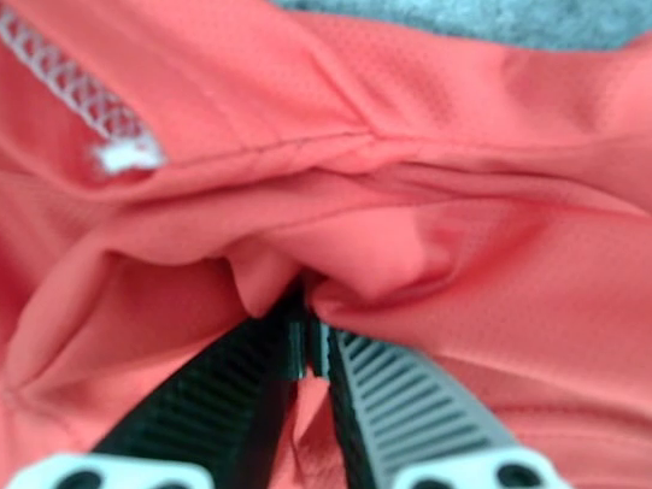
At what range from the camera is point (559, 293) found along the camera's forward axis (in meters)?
0.119

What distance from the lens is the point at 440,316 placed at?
0.117 metres

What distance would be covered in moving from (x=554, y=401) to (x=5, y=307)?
0.137 metres

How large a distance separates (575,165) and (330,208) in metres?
0.055

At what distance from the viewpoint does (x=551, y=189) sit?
0.123 m

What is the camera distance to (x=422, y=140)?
0.112 metres

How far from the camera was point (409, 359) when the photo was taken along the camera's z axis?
106 mm

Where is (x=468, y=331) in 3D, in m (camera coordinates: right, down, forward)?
(0.030, 0.019, 0.117)

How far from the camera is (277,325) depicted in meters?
0.117

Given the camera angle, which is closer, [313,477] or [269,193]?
[269,193]

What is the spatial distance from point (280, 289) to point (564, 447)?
8.0 cm

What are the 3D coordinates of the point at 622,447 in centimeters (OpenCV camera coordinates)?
(7.4, 5.1, 13.6)

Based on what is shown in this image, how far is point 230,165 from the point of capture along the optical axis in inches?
4.29

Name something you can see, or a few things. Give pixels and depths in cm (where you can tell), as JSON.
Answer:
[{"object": "red shirt", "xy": [529, 264], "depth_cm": 11.8}, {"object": "small white tag", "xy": [127, 157]}]

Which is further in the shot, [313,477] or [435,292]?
[313,477]

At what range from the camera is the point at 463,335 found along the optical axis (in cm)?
11.7

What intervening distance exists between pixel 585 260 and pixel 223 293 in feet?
0.271

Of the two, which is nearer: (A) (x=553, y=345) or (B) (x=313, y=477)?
(A) (x=553, y=345)
